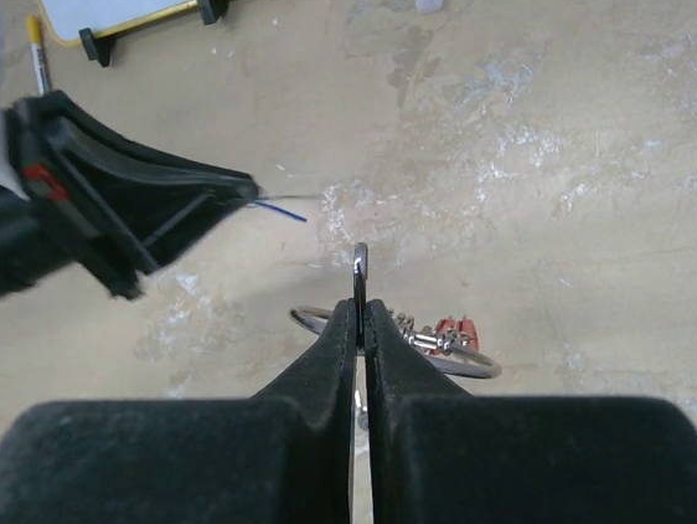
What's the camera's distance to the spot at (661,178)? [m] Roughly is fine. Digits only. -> 0.33
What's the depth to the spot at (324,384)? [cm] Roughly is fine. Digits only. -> 8
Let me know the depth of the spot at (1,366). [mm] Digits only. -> 537
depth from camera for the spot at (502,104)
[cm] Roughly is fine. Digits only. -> 38
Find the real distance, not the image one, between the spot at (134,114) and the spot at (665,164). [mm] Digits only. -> 498
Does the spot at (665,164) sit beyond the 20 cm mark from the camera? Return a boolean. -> true
